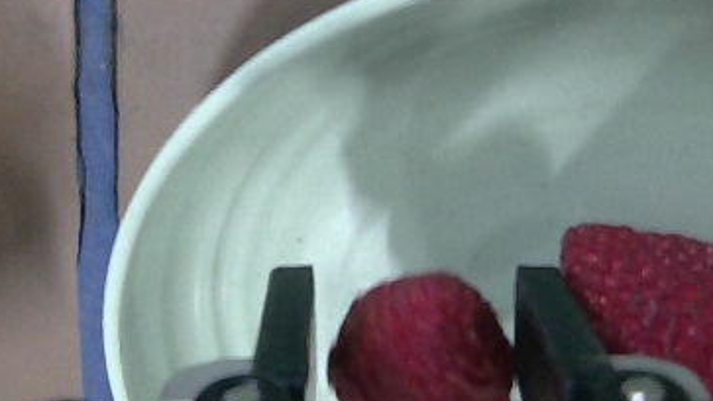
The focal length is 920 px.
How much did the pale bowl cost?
Can't tell from the photo

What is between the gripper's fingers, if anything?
A red, berry-like object

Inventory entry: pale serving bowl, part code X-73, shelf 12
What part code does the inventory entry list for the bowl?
X-73

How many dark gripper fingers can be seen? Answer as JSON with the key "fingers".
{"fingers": 2}

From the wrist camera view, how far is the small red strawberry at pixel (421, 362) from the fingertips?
2.1 centimeters

